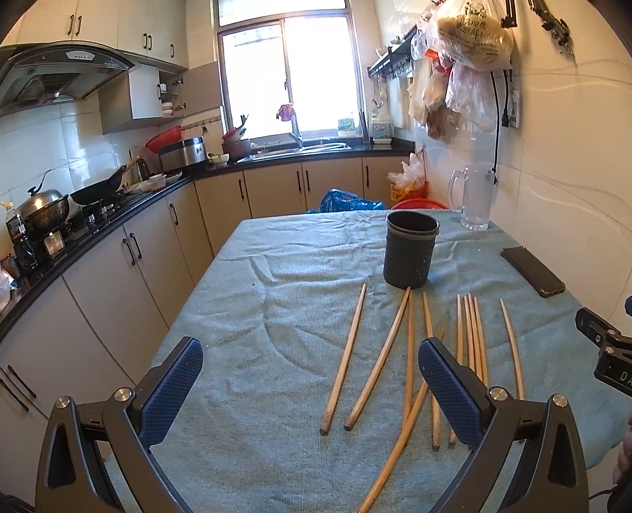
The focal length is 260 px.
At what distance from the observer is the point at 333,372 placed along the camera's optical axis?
0.856 ft

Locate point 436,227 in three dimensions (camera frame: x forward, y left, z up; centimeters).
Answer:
(33.7, -17.3, 4.3)

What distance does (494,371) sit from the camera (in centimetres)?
22.1

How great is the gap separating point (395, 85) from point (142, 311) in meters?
1.962

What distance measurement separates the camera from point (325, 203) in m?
1.094

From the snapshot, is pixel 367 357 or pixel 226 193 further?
pixel 226 193

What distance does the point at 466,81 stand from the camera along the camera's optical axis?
0.580 metres

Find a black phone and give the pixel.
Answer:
(531,271)

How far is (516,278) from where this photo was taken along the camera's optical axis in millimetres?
366

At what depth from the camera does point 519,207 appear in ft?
1.912

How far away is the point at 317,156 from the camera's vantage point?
4.787 ft

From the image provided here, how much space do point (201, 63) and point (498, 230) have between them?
2.319 meters

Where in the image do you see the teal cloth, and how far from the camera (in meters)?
[272, 321], 0.339 meters

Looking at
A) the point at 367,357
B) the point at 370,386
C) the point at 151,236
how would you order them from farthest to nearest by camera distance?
the point at 151,236, the point at 367,357, the point at 370,386

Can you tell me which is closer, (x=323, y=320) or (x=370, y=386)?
(x=370, y=386)

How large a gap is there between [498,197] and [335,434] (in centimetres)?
86.2

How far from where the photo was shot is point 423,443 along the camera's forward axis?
0.171 metres

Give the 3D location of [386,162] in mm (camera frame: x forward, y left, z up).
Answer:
(1460, -433, 585)

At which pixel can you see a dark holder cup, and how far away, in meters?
(410,254), 0.349 meters

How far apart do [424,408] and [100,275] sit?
1039 mm
